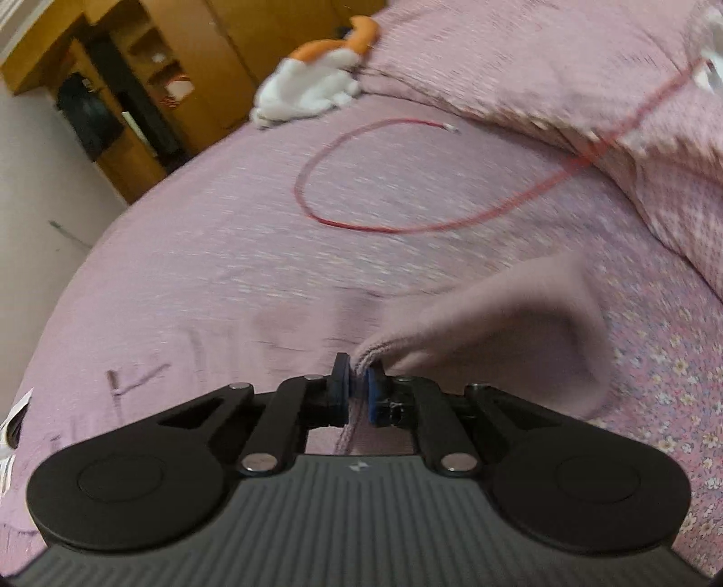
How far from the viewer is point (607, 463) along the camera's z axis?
0.05 m

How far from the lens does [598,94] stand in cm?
18.6

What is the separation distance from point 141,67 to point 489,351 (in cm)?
353.9

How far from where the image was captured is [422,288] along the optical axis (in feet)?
0.87

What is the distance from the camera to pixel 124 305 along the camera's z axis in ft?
1.68

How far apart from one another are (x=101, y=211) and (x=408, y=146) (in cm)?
329.6

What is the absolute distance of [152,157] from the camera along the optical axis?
244.9cm

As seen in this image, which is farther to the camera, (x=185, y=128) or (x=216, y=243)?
(x=185, y=128)

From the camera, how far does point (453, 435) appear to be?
0.07 metres

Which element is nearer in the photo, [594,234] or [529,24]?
[594,234]

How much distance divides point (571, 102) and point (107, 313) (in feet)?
2.57

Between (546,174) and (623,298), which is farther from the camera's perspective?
(546,174)

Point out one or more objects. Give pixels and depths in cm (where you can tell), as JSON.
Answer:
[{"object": "pink checked quilt", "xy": [587, 81], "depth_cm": 20.1}, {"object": "red cable", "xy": [387, 230]}]

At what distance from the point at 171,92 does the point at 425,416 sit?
10.187 feet

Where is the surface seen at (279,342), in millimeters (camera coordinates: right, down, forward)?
(-70, 48, 283)

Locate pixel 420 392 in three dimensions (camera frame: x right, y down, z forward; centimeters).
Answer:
(1.7, 3.0, 9.2)

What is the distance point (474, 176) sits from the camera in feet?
1.12

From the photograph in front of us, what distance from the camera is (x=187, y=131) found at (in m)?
2.39
